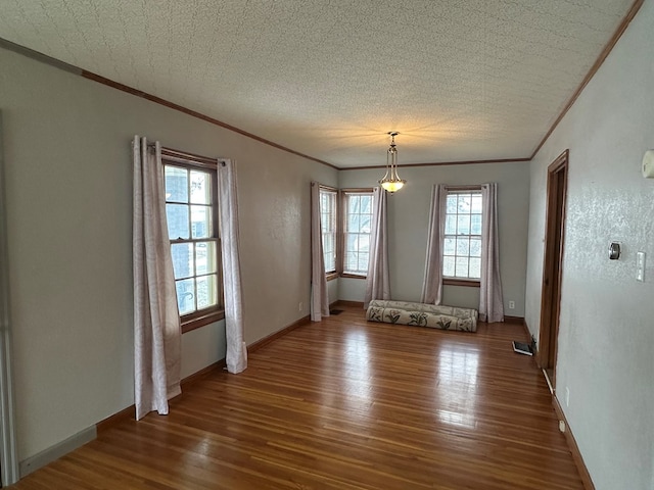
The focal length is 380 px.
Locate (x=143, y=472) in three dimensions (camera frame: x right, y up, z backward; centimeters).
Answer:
(-113, -140, -232)

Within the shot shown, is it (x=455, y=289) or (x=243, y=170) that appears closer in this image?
(x=243, y=170)

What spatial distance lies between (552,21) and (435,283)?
474cm

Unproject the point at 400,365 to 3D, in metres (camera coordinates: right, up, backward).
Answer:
(0.78, -1.30, -4.05)

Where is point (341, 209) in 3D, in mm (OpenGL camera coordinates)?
(270, 643, -6883)

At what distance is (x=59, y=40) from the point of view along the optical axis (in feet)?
6.76

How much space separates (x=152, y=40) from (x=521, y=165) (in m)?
5.31

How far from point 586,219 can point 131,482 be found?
3.22m

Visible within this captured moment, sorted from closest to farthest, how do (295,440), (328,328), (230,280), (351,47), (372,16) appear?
1. (372,16)
2. (351,47)
3. (295,440)
4. (230,280)
5. (328,328)

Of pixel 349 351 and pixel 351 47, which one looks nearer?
pixel 351 47

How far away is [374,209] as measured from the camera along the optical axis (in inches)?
254

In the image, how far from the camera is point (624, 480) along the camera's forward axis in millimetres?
1639

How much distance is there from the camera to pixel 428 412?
304 centimetres

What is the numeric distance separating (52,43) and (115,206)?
1078 mm

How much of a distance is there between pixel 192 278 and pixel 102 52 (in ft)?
6.55

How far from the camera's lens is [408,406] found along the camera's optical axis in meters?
3.14

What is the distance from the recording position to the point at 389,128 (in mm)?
3840

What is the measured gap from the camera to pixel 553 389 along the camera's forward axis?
10.8 feet

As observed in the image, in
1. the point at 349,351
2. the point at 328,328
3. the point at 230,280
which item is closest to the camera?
the point at 230,280

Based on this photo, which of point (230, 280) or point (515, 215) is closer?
point (230, 280)

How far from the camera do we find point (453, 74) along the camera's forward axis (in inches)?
96.5

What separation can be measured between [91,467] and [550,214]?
4.28m

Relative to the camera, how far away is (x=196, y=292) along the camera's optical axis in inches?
144
